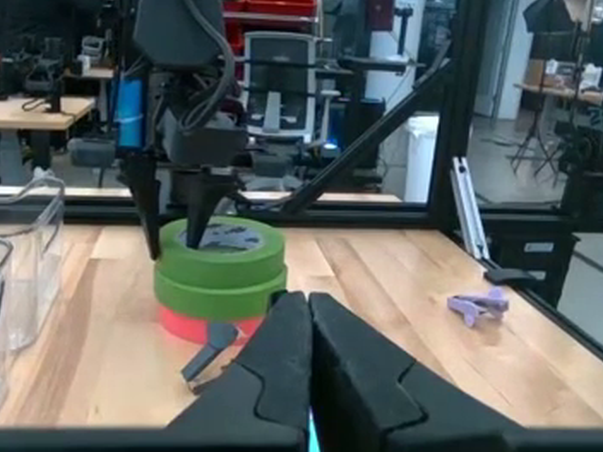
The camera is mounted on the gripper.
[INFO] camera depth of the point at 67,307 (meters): 0.50
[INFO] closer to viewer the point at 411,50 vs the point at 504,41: point at 411,50
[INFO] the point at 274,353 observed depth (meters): 0.08
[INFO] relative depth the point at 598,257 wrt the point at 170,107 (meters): 2.75
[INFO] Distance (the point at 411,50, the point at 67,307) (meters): 3.56
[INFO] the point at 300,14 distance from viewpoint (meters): 3.55
